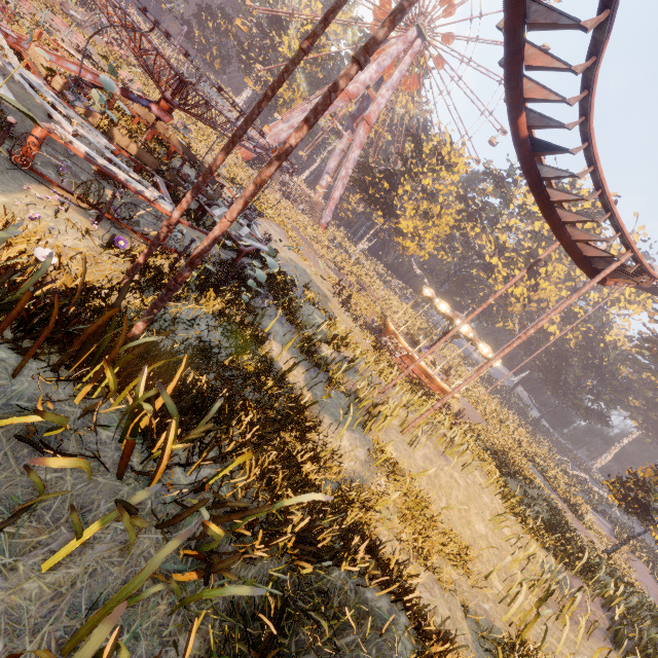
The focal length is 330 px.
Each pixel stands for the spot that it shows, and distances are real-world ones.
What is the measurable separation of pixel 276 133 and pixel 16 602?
48.1 metres

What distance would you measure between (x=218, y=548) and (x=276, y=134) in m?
47.5

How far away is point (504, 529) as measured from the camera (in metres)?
12.9

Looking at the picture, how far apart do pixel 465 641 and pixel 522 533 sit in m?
8.54

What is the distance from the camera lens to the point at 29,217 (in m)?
6.03

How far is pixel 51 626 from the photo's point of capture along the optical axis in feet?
7.48

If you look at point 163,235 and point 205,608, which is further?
point 163,235

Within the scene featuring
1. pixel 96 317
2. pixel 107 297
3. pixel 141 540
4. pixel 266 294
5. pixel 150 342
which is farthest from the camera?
pixel 266 294

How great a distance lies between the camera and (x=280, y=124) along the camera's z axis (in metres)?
47.8

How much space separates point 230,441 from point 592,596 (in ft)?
50.2

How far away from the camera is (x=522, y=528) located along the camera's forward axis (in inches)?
548

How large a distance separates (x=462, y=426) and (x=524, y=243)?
70.7m

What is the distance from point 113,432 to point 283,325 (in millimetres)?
8907

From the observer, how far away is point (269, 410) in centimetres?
752

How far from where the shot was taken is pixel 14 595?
89.1 inches

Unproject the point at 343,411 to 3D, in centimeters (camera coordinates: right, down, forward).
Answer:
(49, 269, 1071)

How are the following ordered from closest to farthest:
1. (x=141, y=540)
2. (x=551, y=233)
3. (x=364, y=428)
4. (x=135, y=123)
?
(x=141, y=540) → (x=364, y=428) → (x=135, y=123) → (x=551, y=233)

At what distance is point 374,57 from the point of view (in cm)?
4447

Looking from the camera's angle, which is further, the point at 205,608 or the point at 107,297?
the point at 107,297

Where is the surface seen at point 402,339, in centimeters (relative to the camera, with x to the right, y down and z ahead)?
(510, 75, 2283)

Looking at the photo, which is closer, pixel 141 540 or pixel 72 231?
pixel 141 540

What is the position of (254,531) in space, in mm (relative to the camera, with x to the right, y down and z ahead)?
(-810, 2196, 3576)

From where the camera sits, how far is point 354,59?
4066mm
